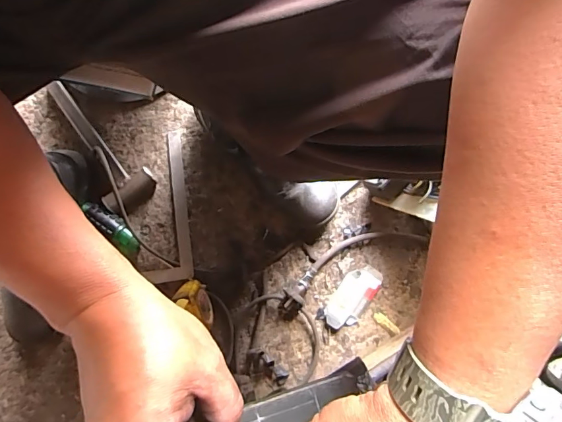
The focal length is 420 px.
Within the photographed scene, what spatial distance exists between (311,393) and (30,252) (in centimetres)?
19.9

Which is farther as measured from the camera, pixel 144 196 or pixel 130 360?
pixel 144 196

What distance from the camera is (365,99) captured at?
0.833 feet

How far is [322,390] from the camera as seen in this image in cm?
29.4

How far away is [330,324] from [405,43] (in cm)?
49.4

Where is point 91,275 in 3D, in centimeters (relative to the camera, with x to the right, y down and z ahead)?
(-10.9, 3.7, 24.4)

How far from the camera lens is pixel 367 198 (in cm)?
68.0

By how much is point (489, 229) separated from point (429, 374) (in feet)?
0.230

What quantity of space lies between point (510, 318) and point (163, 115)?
2.088ft

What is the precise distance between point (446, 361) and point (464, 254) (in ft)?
0.156

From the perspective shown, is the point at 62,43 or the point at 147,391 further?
the point at 62,43

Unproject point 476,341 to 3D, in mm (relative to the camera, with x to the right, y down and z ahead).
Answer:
(83, 55, 180)

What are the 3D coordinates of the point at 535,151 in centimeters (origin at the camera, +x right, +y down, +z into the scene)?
(9.9, -2.3, 16.5)

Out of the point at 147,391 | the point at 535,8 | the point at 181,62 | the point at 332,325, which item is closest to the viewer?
the point at 535,8

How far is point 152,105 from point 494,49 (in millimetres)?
618

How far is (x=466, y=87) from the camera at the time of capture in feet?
0.613

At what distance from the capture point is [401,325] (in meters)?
0.653

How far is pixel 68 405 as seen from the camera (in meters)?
0.642

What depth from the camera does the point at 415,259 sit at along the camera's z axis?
0.667 m

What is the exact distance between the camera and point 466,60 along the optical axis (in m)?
0.189

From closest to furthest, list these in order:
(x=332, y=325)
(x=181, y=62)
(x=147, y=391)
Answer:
(x=147, y=391) → (x=181, y=62) → (x=332, y=325)

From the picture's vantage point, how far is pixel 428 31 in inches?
8.96
